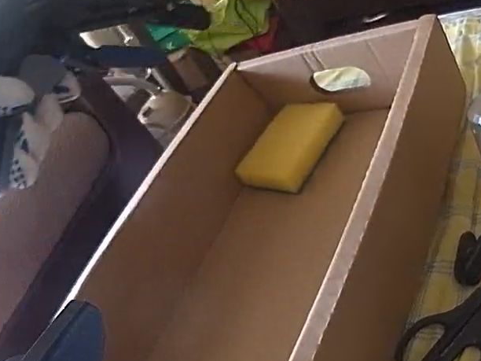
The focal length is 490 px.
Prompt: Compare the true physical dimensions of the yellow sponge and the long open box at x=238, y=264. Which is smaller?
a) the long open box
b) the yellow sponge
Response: b)

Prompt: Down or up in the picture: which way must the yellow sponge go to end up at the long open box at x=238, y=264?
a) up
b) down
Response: b)

